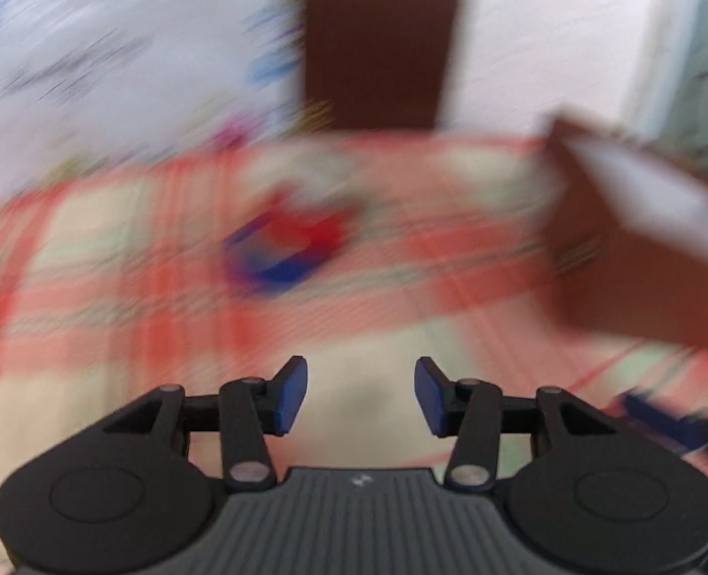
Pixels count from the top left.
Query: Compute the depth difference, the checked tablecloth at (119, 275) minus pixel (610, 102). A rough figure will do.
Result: Roughly -12 inches.
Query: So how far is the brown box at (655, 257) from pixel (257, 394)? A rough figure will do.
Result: Close to 9 inches.
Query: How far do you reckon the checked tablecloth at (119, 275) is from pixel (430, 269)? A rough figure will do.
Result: About 9 inches apart.
